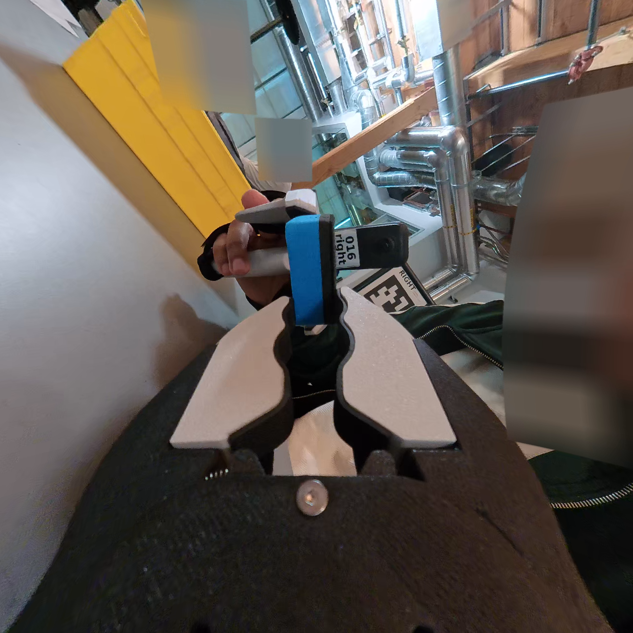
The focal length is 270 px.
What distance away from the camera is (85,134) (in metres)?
0.247

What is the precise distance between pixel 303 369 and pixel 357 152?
2945 millimetres

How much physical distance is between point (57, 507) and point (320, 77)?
602.4 cm

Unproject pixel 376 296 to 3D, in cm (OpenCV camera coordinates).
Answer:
(24.2, -8.1, 108.0)

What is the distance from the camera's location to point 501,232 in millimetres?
2945

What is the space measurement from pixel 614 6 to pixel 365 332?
3.144 m

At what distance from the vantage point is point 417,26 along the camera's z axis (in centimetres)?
211.3

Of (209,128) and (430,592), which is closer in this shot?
(430,592)

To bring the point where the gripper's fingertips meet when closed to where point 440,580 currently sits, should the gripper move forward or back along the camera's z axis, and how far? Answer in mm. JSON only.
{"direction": "back", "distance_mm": 104}

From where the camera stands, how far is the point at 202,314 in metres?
0.262

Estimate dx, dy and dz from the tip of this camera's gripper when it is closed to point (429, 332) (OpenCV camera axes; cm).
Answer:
(16.0, 3.1, 22.7)

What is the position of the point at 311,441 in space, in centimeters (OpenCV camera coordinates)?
(-0.6, 15.3, 32.4)

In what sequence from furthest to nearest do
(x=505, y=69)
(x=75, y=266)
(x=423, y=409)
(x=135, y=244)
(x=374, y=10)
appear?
(x=374, y=10)
(x=505, y=69)
(x=135, y=244)
(x=75, y=266)
(x=423, y=409)

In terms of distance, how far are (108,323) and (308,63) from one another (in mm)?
6571

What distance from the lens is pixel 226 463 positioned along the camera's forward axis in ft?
0.214

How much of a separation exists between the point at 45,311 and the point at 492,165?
3.622 metres

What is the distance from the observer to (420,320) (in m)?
0.431

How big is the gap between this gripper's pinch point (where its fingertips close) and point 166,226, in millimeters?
251

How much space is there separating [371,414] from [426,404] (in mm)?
16

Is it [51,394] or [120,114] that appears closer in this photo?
[51,394]

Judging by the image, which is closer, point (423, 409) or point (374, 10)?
point (423, 409)

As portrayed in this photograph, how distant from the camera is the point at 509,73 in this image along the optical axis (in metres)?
2.166

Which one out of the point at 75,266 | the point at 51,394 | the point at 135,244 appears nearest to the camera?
the point at 51,394

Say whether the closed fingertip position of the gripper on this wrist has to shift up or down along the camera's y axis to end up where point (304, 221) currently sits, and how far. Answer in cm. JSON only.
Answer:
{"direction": "up", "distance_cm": 3.1}

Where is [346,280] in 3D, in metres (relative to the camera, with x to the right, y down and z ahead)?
(0.342, -0.414, 3.043)

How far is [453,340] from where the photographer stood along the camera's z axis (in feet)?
1.205

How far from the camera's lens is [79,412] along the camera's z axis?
4.26 inches
